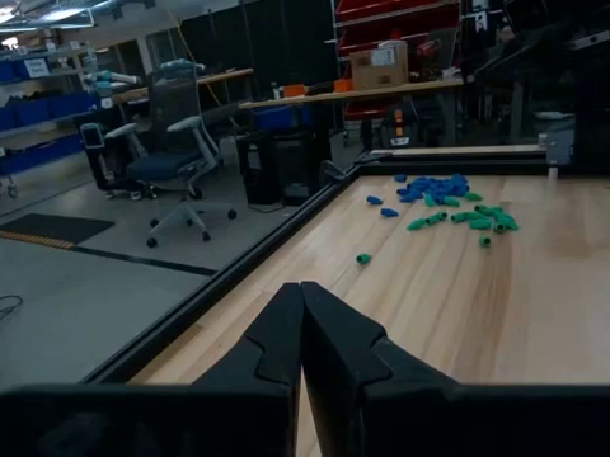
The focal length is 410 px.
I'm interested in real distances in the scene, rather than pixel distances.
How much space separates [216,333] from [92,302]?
2.137 m

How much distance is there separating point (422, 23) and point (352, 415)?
3980 mm

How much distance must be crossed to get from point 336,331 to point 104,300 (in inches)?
95.49

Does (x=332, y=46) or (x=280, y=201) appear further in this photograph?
(x=332, y=46)

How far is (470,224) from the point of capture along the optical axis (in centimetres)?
54.2

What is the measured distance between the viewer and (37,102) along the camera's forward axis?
15.357ft

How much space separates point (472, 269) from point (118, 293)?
2.216 meters

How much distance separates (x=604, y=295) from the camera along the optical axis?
0.377 metres

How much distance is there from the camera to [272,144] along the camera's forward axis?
10.263ft

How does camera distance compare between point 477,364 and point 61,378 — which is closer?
point 477,364

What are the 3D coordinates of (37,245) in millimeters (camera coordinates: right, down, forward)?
(-2188, 139, 3178)

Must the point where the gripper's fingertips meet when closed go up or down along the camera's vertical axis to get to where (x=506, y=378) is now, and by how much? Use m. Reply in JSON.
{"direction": "down", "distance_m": 0.088}

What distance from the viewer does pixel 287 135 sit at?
3073 millimetres

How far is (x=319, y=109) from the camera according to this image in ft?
11.128

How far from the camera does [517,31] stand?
53.0 cm

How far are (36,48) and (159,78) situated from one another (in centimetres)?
346.7

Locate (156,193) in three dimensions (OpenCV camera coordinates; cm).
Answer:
(-149.5, -35.3, 404.1)

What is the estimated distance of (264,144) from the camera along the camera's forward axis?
10.368 ft

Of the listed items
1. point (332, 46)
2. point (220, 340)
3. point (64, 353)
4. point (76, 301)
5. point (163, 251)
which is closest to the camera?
point (220, 340)

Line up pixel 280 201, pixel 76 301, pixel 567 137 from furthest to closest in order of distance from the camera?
pixel 280 201 → pixel 76 301 → pixel 567 137

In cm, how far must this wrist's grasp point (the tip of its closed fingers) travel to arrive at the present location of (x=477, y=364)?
26.0

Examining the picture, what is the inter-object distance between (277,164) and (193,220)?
771 mm

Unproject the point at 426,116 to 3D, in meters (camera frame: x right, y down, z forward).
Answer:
(0.819, -0.766, 2.880)

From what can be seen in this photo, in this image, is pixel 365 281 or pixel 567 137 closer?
pixel 365 281

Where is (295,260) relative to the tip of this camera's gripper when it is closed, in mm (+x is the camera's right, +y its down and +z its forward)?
(-14, 20, 407)

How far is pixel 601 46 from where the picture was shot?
1.556ft

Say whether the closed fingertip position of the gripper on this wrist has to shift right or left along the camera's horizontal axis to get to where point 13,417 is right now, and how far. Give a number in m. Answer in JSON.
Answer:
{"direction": "left", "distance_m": 0.025}
